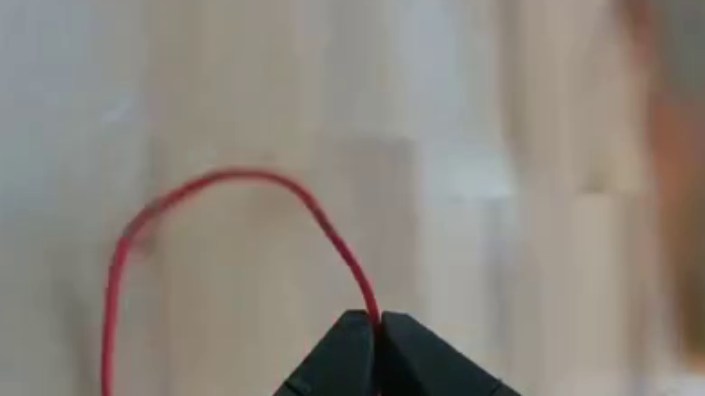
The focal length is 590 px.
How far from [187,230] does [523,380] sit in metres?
0.139

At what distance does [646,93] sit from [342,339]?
237mm

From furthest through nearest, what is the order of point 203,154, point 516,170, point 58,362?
point 516,170 → point 203,154 → point 58,362

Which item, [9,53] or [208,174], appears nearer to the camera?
[9,53]

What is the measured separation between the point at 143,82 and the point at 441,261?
0.111m

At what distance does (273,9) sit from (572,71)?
0.134 meters

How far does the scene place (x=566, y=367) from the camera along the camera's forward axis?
0.763 feet

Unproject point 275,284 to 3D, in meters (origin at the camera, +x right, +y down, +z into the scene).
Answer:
(-0.022, 0.025, 0.168)

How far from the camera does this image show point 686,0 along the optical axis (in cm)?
26.7

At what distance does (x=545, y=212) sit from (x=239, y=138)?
12.7 centimetres

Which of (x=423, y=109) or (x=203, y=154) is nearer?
(x=203, y=154)

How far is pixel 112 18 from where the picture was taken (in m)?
0.150

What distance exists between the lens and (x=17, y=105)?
5.35 inches

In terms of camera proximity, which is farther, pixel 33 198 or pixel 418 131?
pixel 418 131

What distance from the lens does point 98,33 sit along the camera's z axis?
148mm

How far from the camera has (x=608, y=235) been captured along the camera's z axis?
0.829ft

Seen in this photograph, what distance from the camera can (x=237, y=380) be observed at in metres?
0.159

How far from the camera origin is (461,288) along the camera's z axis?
20.6 cm

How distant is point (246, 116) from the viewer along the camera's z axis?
0.549 ft

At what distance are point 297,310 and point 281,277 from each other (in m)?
0.011

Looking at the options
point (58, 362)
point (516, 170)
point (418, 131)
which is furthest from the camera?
point (516, 170)

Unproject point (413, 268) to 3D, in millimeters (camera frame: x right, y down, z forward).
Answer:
(20, 24, 195)

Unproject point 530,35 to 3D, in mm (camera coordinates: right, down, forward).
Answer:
(69, -62, 235)
